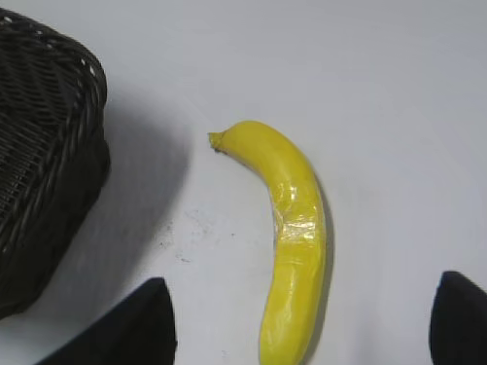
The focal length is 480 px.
- Please estimate the fingertips' distance from the banana seen at (291, 248). Roughly is fine. Tell me briefly.
- approx 173 mm
